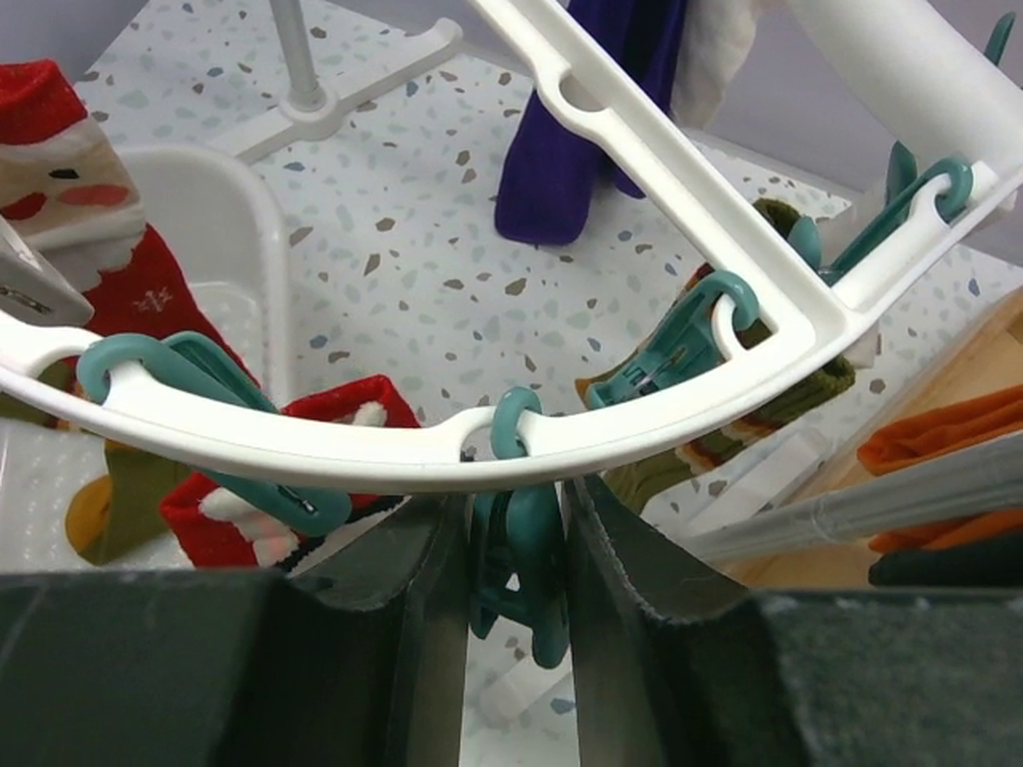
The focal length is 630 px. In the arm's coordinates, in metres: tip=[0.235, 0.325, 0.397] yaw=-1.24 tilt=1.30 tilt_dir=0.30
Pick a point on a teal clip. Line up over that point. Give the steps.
Teal clip: at (517, 534)
Going straight down, the gripper lands at: (518, 468)
Error right in the image ≈ -0.002 m
Error up in the image ≈ -0.021 m
Image right, in the arm's axes = (cos(yaw), sin(yaw)) = (cos(-1.24), sin(-1.24)) = (0.325, -0.946)
Image up, in the arm's axes = (-sin(yaw), cos(yaw)) = (0.946, 0.325)
Move = error right × image right + error up × image up = -0.002 × (0.325, -0.946) + (-0.021) × (0.946, 0.325) = (-0.021, -0.005) m
Target = tip + move = (0.235, 0.325) + (-0.021, -0.005) = (0.214, 0.320) m
Distance to move = √((-0.021)² + (-0.005)²) = 0.022 m
Already lined up (within 0.02 m)? 0.022 ≥ 0.02, so no
